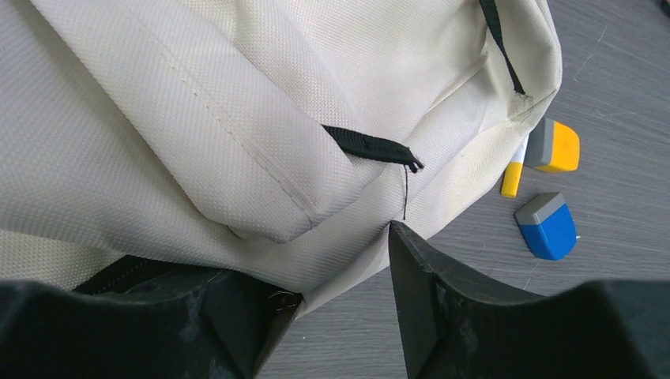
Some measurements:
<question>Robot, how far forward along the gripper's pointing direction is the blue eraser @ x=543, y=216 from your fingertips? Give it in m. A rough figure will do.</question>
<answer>0.09 metres ahead.</answer>
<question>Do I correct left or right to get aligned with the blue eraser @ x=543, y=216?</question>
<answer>It's right for the blue eraser @ x=543, y=216.</answer>
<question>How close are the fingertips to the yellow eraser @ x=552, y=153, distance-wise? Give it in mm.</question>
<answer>Approximately 252 millimetres.</answer>
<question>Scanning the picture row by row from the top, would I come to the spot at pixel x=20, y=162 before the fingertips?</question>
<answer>Yes.</answer>
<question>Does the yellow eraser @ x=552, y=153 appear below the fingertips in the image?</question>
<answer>No.</answer>
